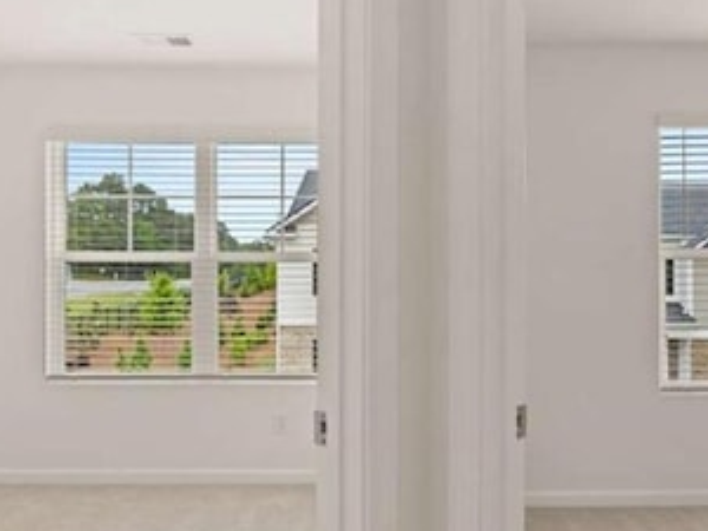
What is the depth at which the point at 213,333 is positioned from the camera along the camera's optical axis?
613cm

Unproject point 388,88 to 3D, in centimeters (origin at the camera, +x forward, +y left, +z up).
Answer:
(175, -6, 31)

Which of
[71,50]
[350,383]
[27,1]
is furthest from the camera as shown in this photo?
[71,50]

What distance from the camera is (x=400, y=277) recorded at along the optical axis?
1767 mm

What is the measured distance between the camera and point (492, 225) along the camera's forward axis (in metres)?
1.74

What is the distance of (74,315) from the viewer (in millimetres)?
6158

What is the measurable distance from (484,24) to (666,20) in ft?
11.5

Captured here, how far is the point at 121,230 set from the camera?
618cm

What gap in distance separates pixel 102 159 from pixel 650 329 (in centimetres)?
341

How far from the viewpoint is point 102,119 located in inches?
241

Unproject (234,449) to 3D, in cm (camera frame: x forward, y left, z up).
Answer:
(600, 71, -111)

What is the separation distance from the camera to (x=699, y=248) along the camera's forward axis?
5.48 metres

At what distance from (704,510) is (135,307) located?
3511 millimetres

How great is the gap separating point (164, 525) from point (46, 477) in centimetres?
138

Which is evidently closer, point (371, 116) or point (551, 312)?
point (371, 116)

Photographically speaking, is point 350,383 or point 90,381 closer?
point 350,383

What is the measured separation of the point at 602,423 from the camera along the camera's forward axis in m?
5.36

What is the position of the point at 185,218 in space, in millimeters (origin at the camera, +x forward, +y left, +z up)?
(6162, 1030, 288)

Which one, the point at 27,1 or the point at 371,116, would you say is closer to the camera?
the point at 371,116

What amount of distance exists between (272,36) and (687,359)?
2.88 m

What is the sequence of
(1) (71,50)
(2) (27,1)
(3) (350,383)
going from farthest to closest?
(1) (71,50), (2) (27,1), (3) (350,383)

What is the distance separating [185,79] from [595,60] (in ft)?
8.03

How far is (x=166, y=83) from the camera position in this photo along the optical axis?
6114mm
